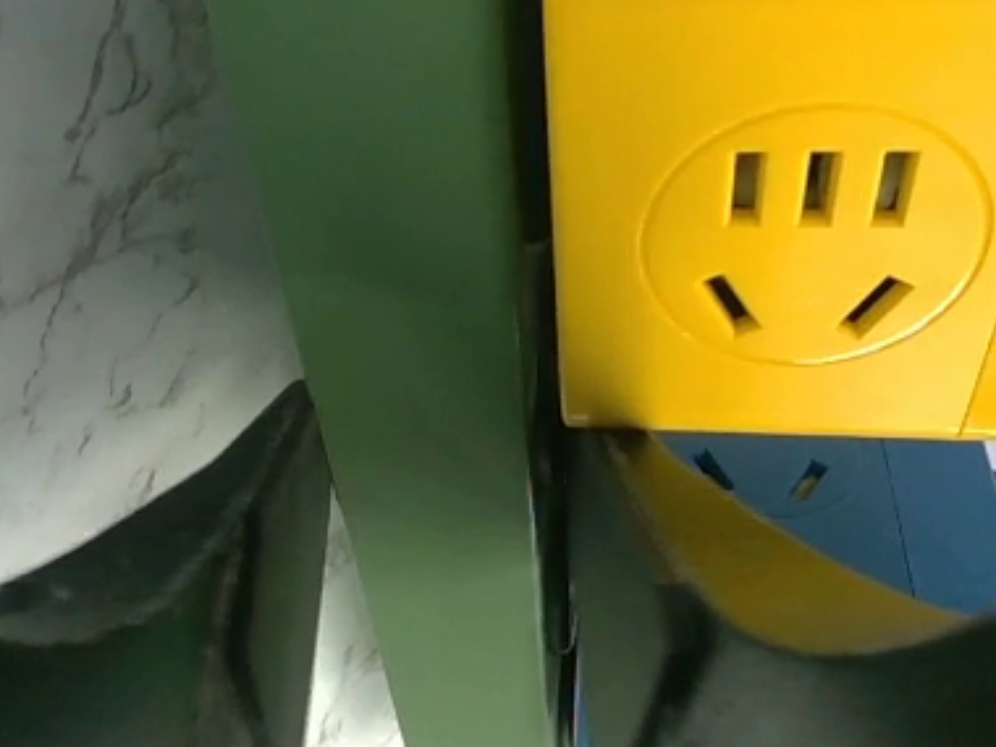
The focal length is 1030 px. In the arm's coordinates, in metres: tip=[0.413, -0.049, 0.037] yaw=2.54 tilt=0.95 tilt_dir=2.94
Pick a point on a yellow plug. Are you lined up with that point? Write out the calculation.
Yellow plug: pixel (916, 19)
Spot straight below the gripper: (300, 331)
Offset right in the picture ≈ -0.006 m, after correcting for the viewing angle (in raw pixels, the point is right of the landing spot)
Offset up in the picture ≈ 0.069 m
Picture right, in the arm's axes = (cos(yaw), sin(yaw)) = (cos(2.54), sin(2.54)) = (-0.824, 0.566)
Picture up, in the arm's axes = (-sin(yaw), cos(yaw)) = (-0.566, -0.824)
Move = offset right × picture right + offset up × picture up = -0.006 × (-0.824, 0.566) + 0.069 × (-0.566, -0.824) = (-0.034, -0.060) m
Goal = tip + move = (0.413, -0.049) + (-0.034, -0.060) = (0.379, -0.109) m
Distance to move = √((-0.034)² + (-0.060)²) = 0.069 m
Lined up (within 0.02 m)? 0.069 ≥ 0.02, so no
